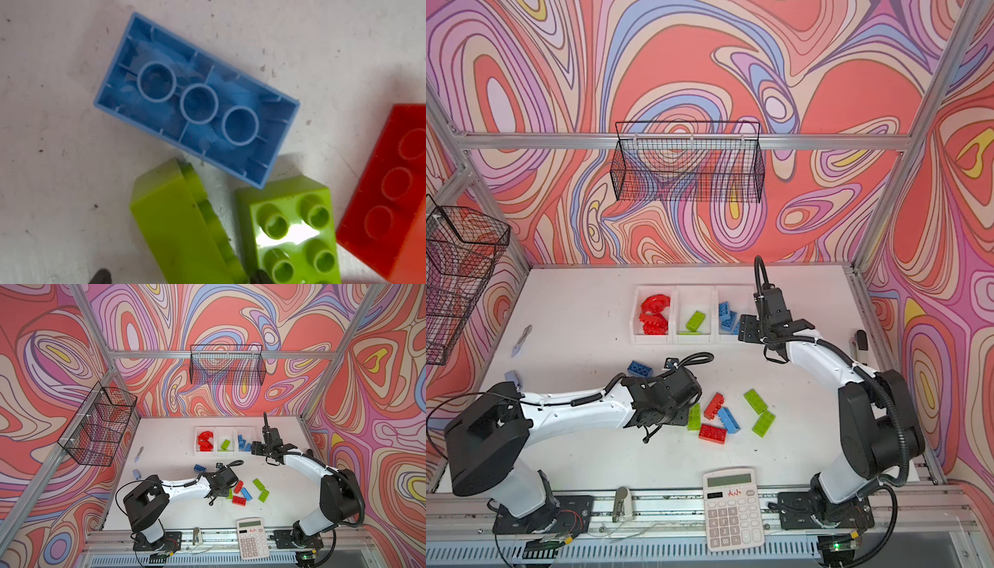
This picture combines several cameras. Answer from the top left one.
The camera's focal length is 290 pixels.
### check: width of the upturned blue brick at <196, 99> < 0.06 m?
Yes.

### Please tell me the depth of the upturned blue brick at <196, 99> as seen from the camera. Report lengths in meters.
The distance from the camera to the upturned blue brick at <196, 99> is 0.102 m.

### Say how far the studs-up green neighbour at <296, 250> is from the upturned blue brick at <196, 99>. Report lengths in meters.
The estimated distance from the upturned blue brick at <196, 99> to the studs-up green neighbour at <296, 250> is 0.065 m.

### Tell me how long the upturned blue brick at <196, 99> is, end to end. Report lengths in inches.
The maximum extent of the upturned blue brick at <196, 99> is roughly 2.5 in.

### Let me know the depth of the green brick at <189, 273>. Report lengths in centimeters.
The estimated depth of the green brick at <189, 273> from the camera is 9.2 cm.

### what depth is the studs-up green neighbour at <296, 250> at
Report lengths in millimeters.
The z-distance from the camera to the studs-up green neighbour at <296, 250> is 107 mm.

